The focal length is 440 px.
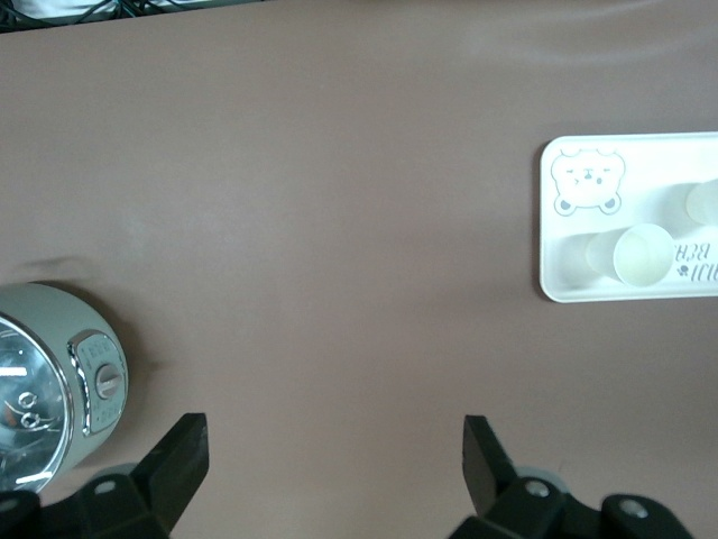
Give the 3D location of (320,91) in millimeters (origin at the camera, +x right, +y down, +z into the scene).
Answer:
(-55, -239, 566)

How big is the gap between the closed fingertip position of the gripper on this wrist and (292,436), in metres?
0.48

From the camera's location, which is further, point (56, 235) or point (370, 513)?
point (370, 513)

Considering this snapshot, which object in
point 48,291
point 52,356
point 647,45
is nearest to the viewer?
point 52,356

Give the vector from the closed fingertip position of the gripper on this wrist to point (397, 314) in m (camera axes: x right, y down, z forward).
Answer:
(0.059, -0.007, 0.435)

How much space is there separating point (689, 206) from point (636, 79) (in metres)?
0.19

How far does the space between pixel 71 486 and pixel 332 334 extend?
1.415ft

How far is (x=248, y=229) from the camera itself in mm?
581

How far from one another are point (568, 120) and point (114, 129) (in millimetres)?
599

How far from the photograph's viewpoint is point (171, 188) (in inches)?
22.54

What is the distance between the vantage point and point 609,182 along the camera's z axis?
58.6 cm

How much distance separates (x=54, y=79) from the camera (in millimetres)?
554

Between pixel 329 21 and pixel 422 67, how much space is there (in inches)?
5.26

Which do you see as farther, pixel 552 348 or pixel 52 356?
pixel 552 348

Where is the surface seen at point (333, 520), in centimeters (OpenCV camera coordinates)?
(-4.2, 35.6, 62.6)

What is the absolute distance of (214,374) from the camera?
0.60 meters

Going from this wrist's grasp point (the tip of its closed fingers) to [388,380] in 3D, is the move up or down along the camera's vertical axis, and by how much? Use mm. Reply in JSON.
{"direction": "down", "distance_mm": 85}

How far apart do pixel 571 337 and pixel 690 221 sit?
0.23 metres

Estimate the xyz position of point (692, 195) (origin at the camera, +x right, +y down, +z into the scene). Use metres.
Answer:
(0.453, -0.108, 0.591)

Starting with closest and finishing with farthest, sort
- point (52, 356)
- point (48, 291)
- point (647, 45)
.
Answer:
point (52, 356) < point (48, 291) < point (647, 45)

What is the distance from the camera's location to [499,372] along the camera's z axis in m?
0.61

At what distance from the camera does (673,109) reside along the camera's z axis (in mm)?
581

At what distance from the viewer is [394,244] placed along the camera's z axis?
58.9cm

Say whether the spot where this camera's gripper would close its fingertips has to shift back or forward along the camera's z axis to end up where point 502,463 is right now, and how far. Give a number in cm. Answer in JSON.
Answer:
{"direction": "back", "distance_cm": 4.7}

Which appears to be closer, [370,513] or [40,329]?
[40,329]

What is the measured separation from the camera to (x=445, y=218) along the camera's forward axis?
1.927ft

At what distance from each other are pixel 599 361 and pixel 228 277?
0.53 m
